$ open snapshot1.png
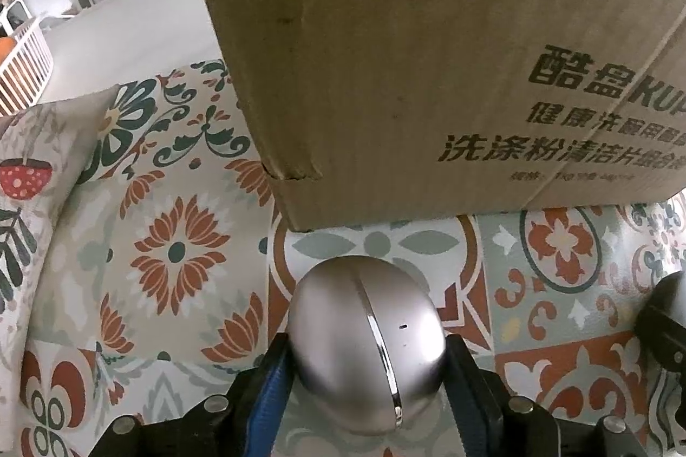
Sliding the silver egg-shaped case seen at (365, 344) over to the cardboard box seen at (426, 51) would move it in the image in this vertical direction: up.
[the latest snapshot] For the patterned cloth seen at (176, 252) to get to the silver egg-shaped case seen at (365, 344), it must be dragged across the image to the right.
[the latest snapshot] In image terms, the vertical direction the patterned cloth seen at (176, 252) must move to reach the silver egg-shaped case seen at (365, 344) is down.
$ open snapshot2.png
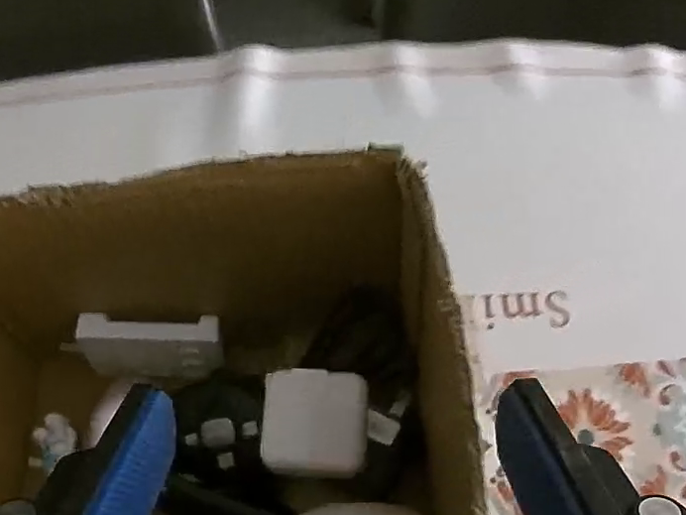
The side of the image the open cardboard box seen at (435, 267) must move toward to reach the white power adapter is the left.
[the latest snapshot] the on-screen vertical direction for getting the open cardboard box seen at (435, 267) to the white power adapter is down
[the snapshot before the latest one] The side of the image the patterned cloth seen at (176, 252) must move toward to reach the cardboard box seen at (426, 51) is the right.
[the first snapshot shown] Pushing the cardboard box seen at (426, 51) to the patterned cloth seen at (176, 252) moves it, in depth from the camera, farther
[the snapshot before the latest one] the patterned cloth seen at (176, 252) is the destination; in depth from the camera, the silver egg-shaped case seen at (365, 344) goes farther
